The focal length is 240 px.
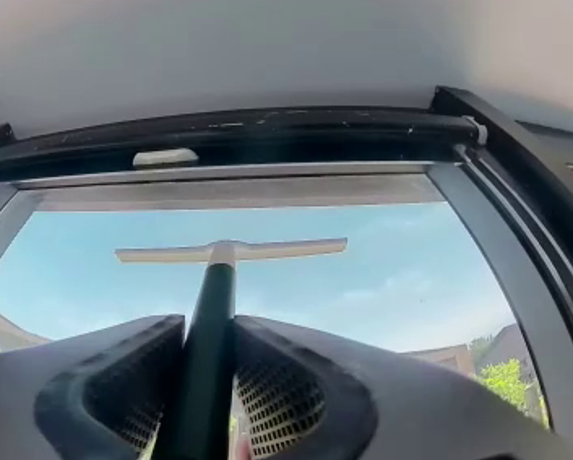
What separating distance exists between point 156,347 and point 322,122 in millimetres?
271

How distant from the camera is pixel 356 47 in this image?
328 millimetres

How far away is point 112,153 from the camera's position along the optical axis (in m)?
0.240

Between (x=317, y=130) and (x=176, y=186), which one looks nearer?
(x=317, y=130)

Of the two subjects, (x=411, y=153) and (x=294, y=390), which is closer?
(x=294, y=390)

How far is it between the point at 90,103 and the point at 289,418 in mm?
499

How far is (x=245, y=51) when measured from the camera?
305mm

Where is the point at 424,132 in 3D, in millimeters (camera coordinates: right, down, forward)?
(179, -114, 294)

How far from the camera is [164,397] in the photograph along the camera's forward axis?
8.4 centimetres

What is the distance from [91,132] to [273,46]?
0.969 ft

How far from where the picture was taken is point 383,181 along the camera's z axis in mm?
401

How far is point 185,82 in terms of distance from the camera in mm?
321

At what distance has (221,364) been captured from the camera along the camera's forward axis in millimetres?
98

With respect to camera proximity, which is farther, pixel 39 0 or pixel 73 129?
pixel 73 129

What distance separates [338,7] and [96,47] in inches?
14.82

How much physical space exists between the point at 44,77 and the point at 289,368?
53.8 centimetres

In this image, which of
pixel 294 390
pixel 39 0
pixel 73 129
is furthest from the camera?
pixel 73 129

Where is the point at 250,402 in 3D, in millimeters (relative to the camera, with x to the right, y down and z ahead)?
(-11, 75, 98)

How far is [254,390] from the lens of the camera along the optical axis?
0.317 ft

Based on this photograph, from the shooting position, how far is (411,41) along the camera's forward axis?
32.8 cm

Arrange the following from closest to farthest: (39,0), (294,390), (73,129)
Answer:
(294,390) < (39,0) < (73,129)

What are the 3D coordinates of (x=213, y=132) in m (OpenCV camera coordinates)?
(-0.079, -0.110, 0.254)

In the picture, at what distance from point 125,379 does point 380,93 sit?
481 millimetres
